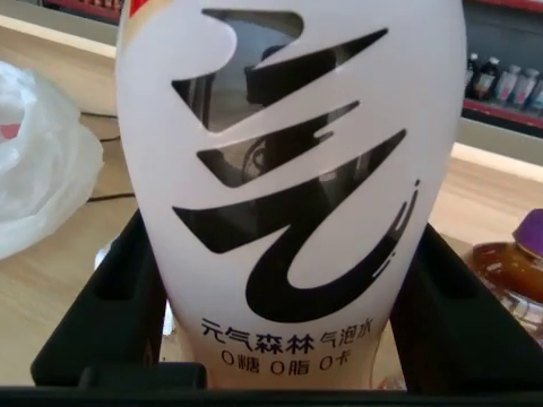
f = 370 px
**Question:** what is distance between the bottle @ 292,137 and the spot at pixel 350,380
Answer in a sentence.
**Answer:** Taking depth into account, the bottle @ 292,137 and the spot at pixel 350,380 are 7 cm apart.

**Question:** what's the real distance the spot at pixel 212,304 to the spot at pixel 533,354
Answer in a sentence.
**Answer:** In the real scene, the spot at pixel 212,304 and the spot at pixel 533,354 are separated by 6 cm, point to point.

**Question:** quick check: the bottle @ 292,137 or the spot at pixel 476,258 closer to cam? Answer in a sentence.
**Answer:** Between the bottle @ 292,137 and the spot at pixel 476,258, the one more in the foreground is the bottle @ 292,137.

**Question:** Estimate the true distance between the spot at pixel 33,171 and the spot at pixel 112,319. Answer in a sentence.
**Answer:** distance from the spot at pixel 33,171 to the spot at pixel 112,319 is roughly 33 cm

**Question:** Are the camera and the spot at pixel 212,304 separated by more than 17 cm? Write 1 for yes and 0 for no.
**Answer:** 0

